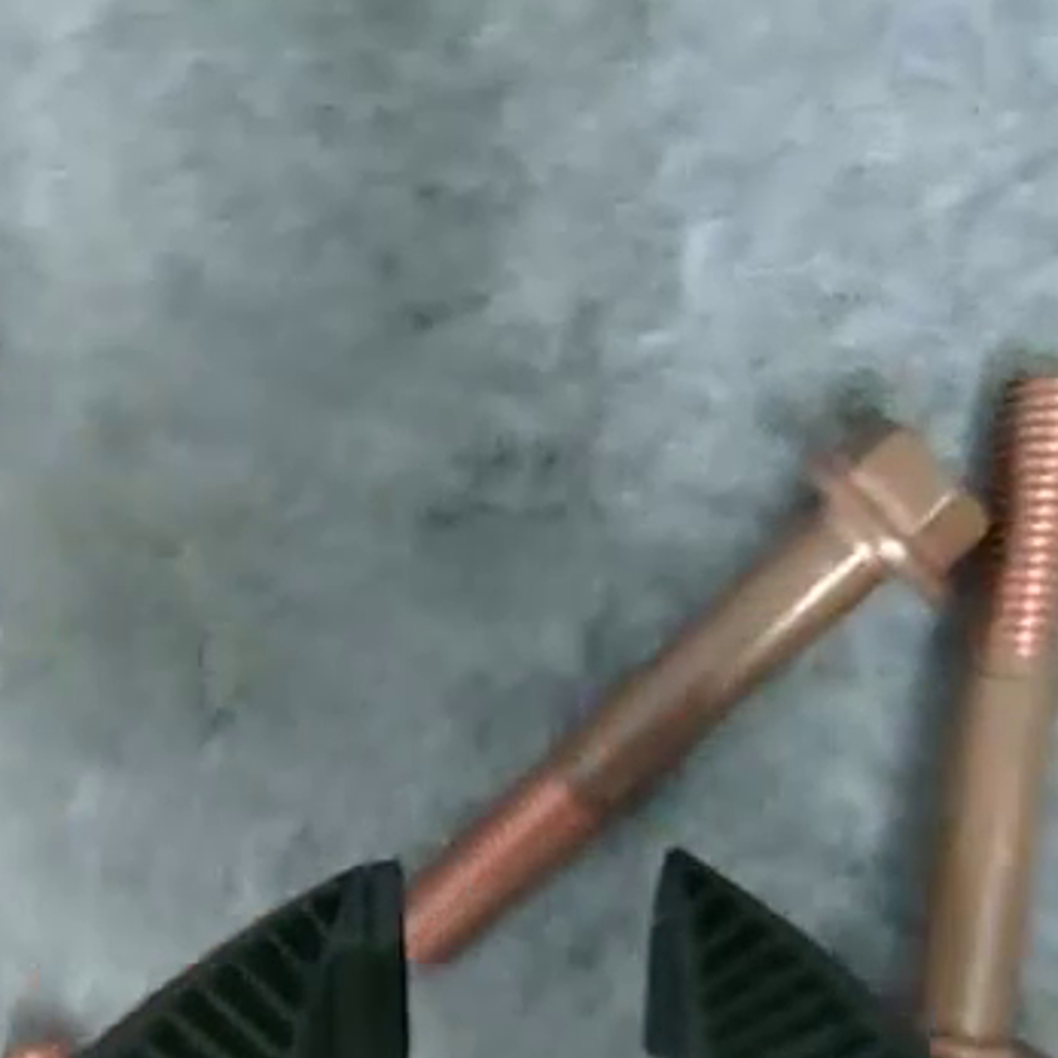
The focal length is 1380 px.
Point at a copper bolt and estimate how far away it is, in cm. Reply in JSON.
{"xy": [900, 519], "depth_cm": 11.5}
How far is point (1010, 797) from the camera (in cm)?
12.4
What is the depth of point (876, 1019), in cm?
10.1
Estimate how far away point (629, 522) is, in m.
0.134
